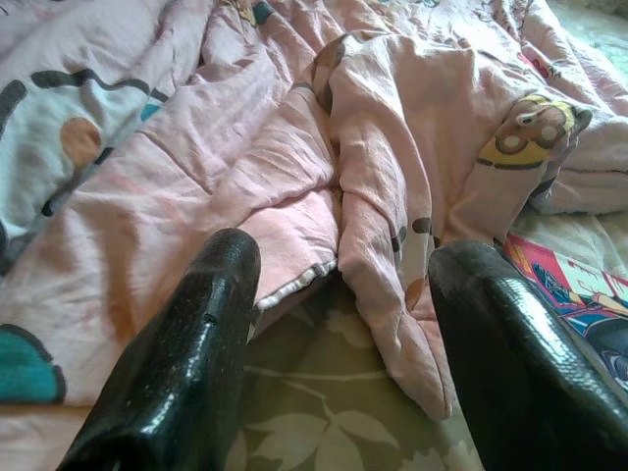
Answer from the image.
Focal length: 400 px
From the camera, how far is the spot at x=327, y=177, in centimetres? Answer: About 28.1 centimetres
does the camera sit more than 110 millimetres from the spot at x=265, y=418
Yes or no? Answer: Yes
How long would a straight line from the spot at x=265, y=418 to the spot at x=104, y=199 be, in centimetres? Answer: About 16.5 centimetres
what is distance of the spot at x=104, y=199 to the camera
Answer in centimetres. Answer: About 23.9 centimetres
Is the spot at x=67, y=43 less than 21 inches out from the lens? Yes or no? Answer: Yes
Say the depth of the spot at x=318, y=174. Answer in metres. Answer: About 0.272 metres
